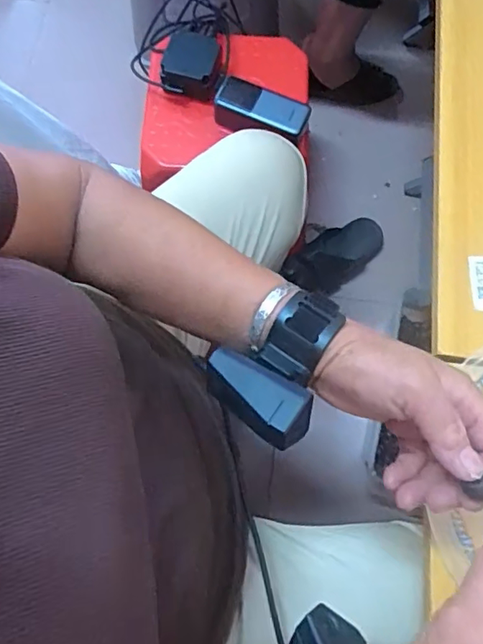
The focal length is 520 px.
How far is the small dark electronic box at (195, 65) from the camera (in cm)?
74.8
